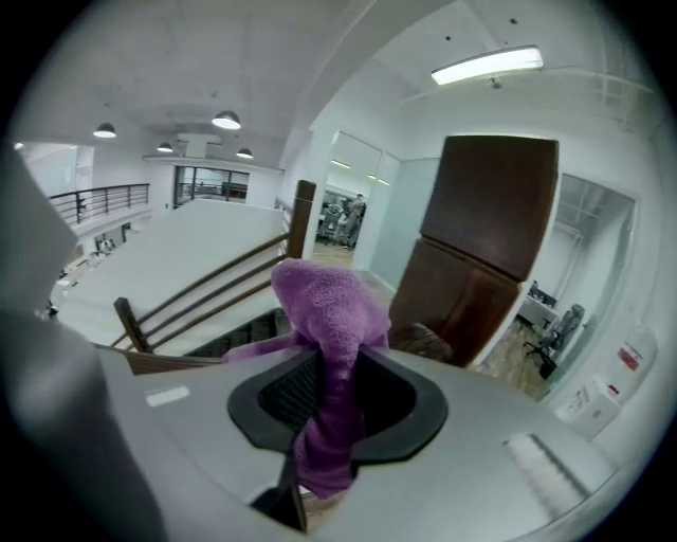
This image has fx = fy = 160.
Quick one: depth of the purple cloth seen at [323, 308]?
9.4cm

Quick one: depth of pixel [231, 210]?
114.2cm

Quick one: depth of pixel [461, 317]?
14.1cm

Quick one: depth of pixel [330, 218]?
455.7cm

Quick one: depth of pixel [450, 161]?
14.4cm

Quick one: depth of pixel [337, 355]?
8.5cm

